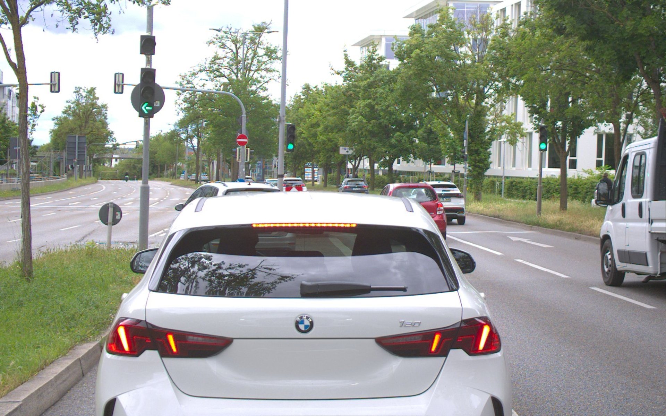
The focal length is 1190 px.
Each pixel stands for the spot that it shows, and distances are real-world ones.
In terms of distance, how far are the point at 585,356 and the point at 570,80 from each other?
26496 mm

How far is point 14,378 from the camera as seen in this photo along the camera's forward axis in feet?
26.4

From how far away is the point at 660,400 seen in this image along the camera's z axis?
8525 mm

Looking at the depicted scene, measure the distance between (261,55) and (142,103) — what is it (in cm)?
5499

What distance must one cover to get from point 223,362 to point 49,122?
32.3ft

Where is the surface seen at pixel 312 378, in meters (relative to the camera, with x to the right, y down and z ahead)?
(-0.07, 0.69, 4.72)

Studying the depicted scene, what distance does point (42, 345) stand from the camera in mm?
9417

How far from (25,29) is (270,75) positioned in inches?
2508

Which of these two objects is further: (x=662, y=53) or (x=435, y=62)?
(x=435, y=62)

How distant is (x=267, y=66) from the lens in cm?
7399

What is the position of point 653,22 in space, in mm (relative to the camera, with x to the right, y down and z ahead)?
(8146, -4540, 29986)

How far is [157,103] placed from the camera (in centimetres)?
2049

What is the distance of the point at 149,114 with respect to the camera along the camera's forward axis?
2062 centimetres

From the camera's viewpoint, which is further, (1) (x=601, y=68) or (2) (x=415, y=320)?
(1) (x=601, y=68)

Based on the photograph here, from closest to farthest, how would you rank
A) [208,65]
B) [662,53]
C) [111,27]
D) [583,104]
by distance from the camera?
[111,27] → [662,53] → [583,104] → [208,65]

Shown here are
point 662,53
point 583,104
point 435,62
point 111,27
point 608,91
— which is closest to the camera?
point 111,27

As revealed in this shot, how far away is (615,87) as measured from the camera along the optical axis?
117ft

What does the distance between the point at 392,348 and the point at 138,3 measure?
1025 cm

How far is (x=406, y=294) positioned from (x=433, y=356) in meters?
0.28

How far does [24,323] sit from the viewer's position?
34.9 feet

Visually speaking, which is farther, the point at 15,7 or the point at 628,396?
the point at 15,7

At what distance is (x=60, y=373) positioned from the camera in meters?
8.81

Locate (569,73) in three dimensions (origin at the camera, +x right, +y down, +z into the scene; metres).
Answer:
(7.76, -4.22, 38.64)
